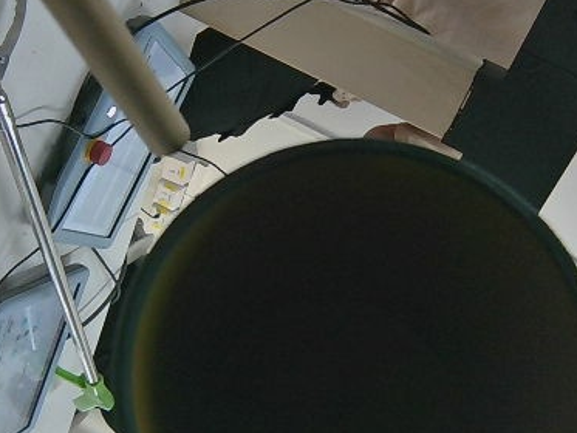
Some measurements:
* **distance camera to point (528, 181):** 36 inches
* **3D dist point (93, 209) to point (260, 92):** 16 inches
* **camera range to point (260, 92):** 49 inches
* **point (47, 87) distance from viewpoint:** 31 inches
* **less depth (point (474, 31) vs point (76, 129)):** point (76, 129)
* **distance from point (528, 181) to point (359, 90):** 10 inches
* **point (359, 90) z-depth:** 37 inches
